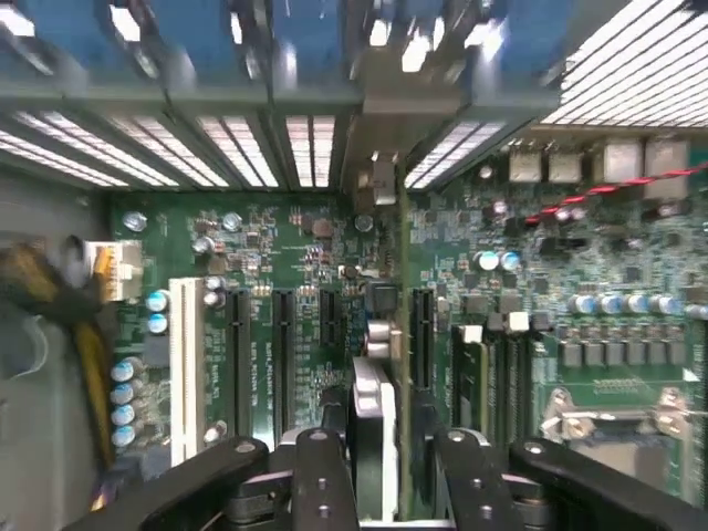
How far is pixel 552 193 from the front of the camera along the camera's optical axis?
0.655ft

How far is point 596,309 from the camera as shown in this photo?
0.203m

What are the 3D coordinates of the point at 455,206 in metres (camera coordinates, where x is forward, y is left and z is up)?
(0.199, -0.047, 0.030)

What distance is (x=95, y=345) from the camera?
0.570 ft

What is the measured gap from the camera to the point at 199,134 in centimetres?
10.9

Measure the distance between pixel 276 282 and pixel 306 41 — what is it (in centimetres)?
12.8

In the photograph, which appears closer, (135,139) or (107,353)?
(135,139)

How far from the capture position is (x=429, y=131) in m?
0.106

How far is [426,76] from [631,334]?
180mm

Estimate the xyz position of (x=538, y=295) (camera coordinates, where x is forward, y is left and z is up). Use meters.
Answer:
(0.202, -0.086, -0.012)

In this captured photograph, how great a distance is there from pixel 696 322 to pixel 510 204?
109 mm

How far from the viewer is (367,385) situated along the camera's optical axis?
5.19 inches

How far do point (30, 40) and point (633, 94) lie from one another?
0.525 feet

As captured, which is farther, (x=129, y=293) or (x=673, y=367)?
(x=673, y=367)

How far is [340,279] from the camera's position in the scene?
19.6 centimetres

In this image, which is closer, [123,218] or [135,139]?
[135,139]

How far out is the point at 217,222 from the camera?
19.3 cm

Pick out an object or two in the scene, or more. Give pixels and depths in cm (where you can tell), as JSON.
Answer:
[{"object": "thin dark gpu", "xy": [375, 437]}, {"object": "green motherboard", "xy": [620, 332], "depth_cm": 20.5}]
